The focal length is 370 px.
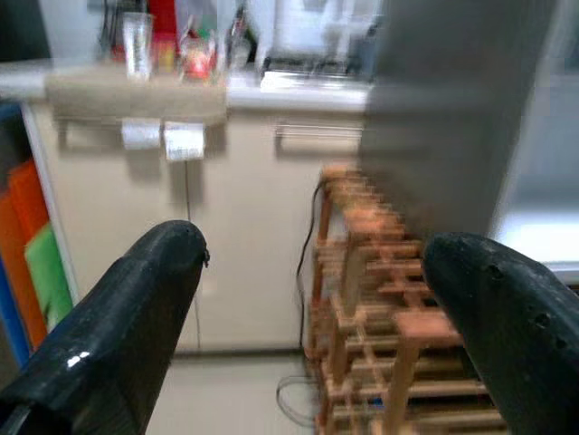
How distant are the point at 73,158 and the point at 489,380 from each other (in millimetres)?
853

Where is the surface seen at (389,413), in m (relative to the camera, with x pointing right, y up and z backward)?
(0.125, -0.251, -0.460)

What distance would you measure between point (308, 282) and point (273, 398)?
1.092ft

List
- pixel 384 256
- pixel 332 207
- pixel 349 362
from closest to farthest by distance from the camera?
pixel 384 256
pixel 349 362
pixel 332 207

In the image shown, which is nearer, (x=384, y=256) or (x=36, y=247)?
(x=384, y=256)

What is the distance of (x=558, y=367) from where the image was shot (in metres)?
0.061

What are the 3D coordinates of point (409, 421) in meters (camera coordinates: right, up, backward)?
(0.159, -0.276, -0.485)

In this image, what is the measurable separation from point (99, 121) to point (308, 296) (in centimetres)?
64.3

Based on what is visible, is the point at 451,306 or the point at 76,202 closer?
the point at 451,306

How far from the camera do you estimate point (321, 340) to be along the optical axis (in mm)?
956

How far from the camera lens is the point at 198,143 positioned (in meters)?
0.747

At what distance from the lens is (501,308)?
72 millimetres

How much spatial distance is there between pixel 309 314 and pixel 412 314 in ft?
1.936

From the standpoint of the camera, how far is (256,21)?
45.82 inches

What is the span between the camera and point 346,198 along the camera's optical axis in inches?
27.36

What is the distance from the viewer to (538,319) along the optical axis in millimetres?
64

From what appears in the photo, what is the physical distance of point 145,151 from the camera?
2.510 ft

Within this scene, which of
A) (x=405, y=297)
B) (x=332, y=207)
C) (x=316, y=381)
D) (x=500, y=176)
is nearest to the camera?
(x=500, y=176)

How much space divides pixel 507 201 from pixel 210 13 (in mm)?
996

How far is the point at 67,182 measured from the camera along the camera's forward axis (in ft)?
2.564

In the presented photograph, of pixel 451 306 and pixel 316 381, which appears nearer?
pixel 451 306

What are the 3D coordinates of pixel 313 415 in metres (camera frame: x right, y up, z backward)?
(0.061, -0.524, -0.951)
